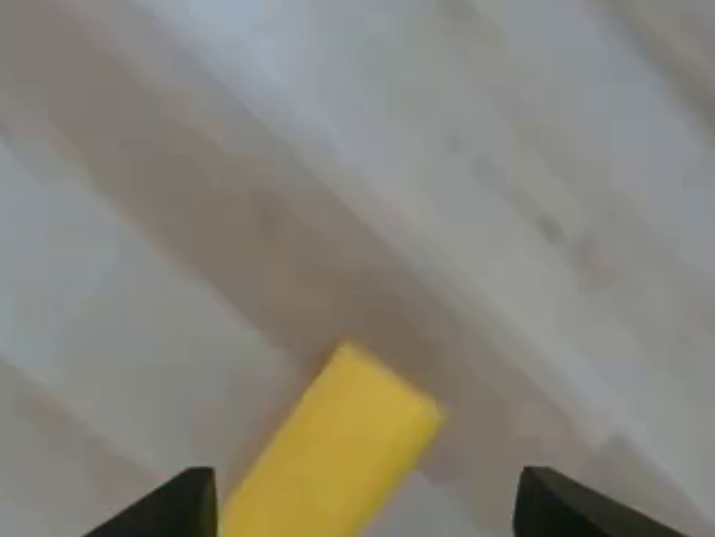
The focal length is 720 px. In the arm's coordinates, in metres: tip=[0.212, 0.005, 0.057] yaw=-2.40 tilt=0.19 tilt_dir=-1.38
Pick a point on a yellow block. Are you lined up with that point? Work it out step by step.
Yellow block: pixel (324, 483)
Spot straight below the gripper: (331, 420)
Offset right in the image ≈ -0.002 m
Offset up in the image ≈ -0.014 m
Image right, in the arm's axes = (cos(yaw), sin(yaw)) = (cos(-2.40), sin(-2.40)) = (-0.737, -0.675)
Image up, in the arm's axes = (-sin(yaw), cos(yaw)) = (0.675, -0.737)
Move = offset right × image right + offset up × image up = -0.002 × (-0.737, -0.675) + (-0.014) × (0.675, -0.737) = (-0.008, 0.012) m
New position = tip + move = (0.212, 0.005) + (-0.008, 0.012) = (0.204, 0.017) m
Length of the move = √((-0.008)² + 0.012²) = 0.014 m
Lined up (within 0.02 m)? 0.014 < 0.02, so yes
